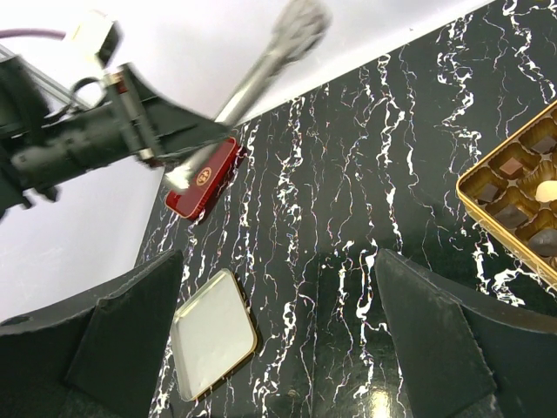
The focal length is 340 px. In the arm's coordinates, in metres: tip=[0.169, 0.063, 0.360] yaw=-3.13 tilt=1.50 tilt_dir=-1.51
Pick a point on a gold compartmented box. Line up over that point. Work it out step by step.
Gold compartmented box: pixel (499, 191)
Going straight down, the gripper lands at: (465, 372)
Offset right in the image ≈ 0.103 m
Offset up in the image ≈ 0.191 m
Image right, in the arm's axes = (cos(yaw), sin(yaw)) = (cos(-3.13), sin(-3.13)) = (-1.000, -0.012)
Image up, in the arm's axes = (-sin(yaw), cos(yaw)) = (0.012, -1.000)
Move = offset right * image right + offset up * image up = 0.103 * (-1.000, -0.012) + 0.191 * (0.012, -1.000) = (-0.101, -0.192) m
Goal = tip + move = (0.169, 0.063) + (-0.101, -0.192) = (0.068, -0.129) m
Length of the move = sqrt((-0.101)^2 + (-0.192)^2) = 0.217 m
Lined up before the move (within 0.02 m)? 0.217 >= 0.02, so no
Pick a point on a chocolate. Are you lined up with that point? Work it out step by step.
Chocolate: pixel (511, 217)
Going straight down, the gripper lands at: (465, 372)
Offset right in the image ≈ 0.103 m
Offset up in the image ≈ 0.151 m
Image right, in the arm's axes = (cos(yaw), sin(yaw)) = (cos(-3.13), sin(-3.13)) = (-1.000, -0.012)
Image up, in the arm's axes = (-sin(yaw), cos(yaw)) = (0.012, -1.000)
Move = offset right * image right + offset up * image up = 0.103 * (-1.000, -0.012) + 0.151 * (0.012, -1.000) = (-0.101, -0.152) m
Goal = tip + move = (0.169, 0.063) + (-0.101, -0.152) = (0.068, -0.089) m
Length of the move = sqrt((-0.101)^2 + (-0.152)^2) = 0.182 m
Lined up (within 0.02 m)? 0.182 >= 0.02, so no
